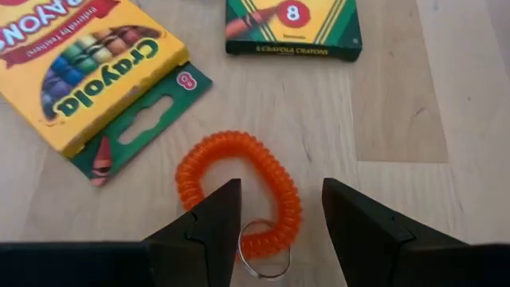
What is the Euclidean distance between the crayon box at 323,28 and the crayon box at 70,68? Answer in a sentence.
Measured point to point, the crayon box at 323,28 and the crayon box at 70,68 are 12.1 centimeters apart.
